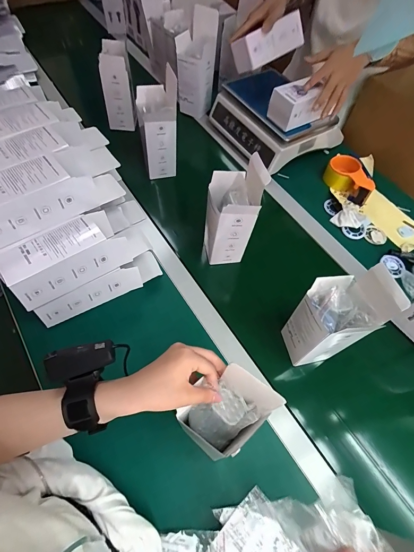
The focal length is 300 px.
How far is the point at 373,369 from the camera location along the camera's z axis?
2.347ft

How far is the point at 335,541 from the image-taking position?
24.5cm

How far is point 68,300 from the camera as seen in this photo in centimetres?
53.7

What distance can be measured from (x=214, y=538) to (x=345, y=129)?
3.205 ft

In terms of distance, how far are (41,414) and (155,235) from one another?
425 millimetres

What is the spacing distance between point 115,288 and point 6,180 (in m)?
0.249

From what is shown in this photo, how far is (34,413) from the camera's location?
1.055ft

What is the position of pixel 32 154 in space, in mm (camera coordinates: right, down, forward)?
(-290, -203, 498)

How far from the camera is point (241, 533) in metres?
0.427

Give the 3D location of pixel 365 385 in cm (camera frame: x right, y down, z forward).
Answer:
(40.1, 27.5, 75.5)

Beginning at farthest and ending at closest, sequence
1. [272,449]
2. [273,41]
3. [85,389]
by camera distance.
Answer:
[273,41] → [272,449] → [85,389]

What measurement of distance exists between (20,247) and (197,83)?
2.153 feet

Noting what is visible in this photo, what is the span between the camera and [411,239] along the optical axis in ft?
2.389

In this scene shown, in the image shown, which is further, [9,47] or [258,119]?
[9,47]

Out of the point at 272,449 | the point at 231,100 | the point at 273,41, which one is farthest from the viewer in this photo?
the point at 231,100

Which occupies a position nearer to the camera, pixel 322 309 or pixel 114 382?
pixel 114 382

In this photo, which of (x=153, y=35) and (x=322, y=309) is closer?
(x=322, y=309)

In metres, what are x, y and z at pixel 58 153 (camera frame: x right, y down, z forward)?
(-0.254, -0.209, 0.512)

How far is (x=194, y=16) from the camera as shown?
2.494ft

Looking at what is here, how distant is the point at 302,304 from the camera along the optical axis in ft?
1.588

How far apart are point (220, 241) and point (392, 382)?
52.3 centimetres

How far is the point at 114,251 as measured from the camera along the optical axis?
20.89 inches

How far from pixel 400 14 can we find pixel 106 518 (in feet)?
2.035
